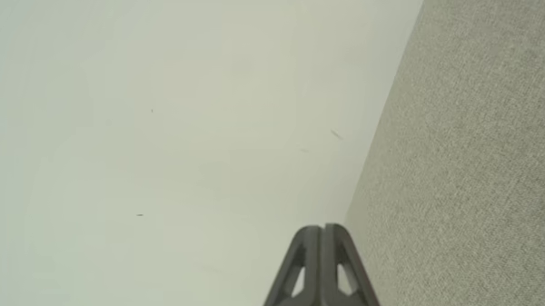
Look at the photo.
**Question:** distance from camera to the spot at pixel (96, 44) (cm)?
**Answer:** About 53.6 cm

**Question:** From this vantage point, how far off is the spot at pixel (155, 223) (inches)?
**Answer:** About 23.3 in

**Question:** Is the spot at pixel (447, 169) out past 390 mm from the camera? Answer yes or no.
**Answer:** No

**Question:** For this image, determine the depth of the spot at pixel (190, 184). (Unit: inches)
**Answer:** About 22.9 in

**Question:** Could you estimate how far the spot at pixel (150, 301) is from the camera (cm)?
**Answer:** About 62.0 cm

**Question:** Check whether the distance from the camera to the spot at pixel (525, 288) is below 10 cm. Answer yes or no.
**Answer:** No

